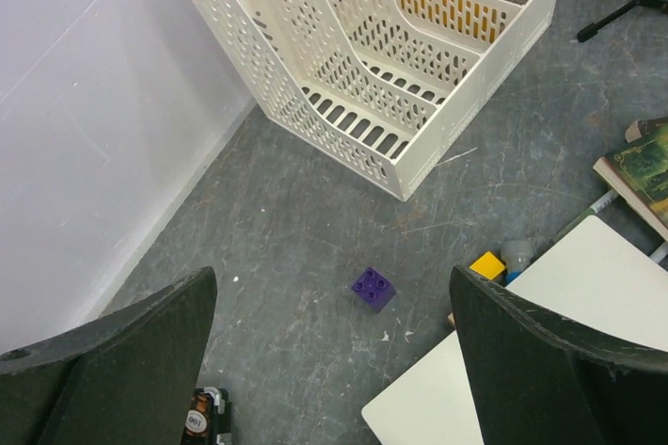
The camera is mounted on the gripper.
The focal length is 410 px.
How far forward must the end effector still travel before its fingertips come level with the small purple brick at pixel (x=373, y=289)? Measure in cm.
14.0 centimeters along the approach axis.
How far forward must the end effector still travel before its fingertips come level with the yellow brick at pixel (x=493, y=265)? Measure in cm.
16.0 centimeters along the approach axis.
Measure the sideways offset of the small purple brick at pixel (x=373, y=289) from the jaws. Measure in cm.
Roughly 4.1 centimeters right for the small purple brick at pixel (x=373, y=289).
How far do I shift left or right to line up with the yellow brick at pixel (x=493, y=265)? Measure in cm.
That's 16.8 centimeters right.
